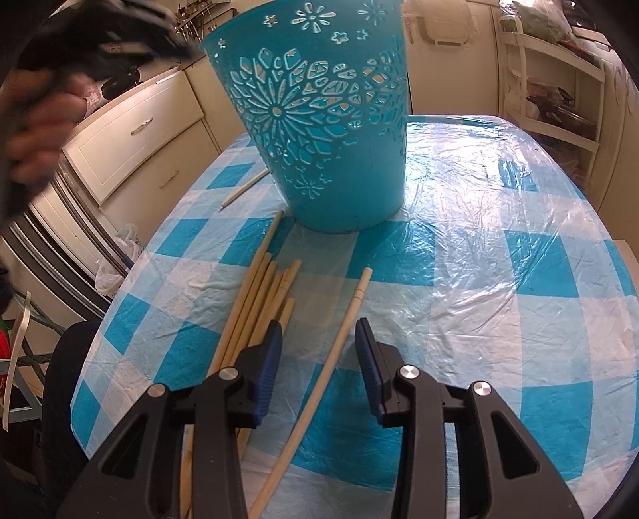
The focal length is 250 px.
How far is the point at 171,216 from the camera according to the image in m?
0.28

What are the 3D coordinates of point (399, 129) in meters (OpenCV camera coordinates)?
(0.046, -0.081, 0.121)

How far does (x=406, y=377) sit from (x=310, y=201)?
125mm

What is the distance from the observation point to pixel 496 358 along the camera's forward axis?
0.308 feet

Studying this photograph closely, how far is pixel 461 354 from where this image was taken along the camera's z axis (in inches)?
4.04

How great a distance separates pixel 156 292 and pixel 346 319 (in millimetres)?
178

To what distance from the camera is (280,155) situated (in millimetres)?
134

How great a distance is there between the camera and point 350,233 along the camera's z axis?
17.7 centimetres

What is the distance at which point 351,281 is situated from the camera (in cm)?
15.1

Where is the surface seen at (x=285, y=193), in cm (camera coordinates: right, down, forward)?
(-2.4, -5.3, 17.1)

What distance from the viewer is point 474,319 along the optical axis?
112mm

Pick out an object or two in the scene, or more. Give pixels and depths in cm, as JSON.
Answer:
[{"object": "table", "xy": [499, 260], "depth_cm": 12.8}, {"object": "single chopstick", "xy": [340, 339], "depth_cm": 12.7}, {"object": "teal cut-out basket", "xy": [328, 120], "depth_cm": 10.8}]

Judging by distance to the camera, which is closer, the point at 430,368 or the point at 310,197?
the point at 430,368

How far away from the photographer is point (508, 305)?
108 mm

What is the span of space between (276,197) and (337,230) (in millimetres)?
91

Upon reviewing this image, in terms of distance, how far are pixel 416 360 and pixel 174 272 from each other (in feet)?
0.69

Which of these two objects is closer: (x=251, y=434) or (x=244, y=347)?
(x=251, y=434)

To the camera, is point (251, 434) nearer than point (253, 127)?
Yes
